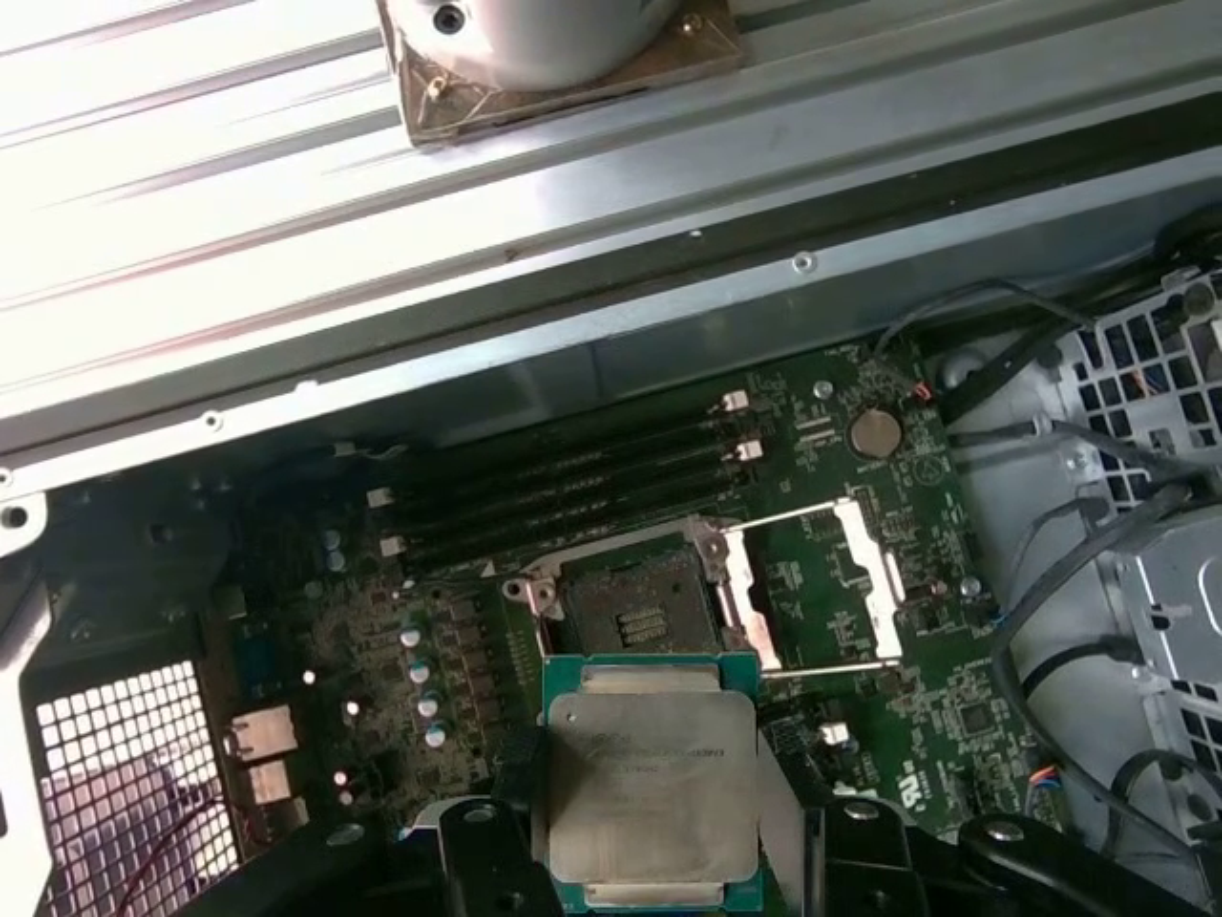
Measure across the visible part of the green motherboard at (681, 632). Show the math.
Physical size ≈ 28.1 cm
Endpoints: (294, 710), (978, 574)
Apparent size = √((978 − 294)² + (710 − 574)²) = 697 px
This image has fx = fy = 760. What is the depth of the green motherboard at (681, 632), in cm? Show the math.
Distance = focal length × physical size / apparent size = 760 × 28.1 / 697 = 30.6 cm
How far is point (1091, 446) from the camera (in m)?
0.319
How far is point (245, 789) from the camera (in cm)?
28.2
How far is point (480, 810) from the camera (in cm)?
11.1
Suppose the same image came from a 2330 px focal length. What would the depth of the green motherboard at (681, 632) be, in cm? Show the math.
Distance = focal length × physical size / apparent size = 2330 × 28.1 / 697 = 93.9 cm
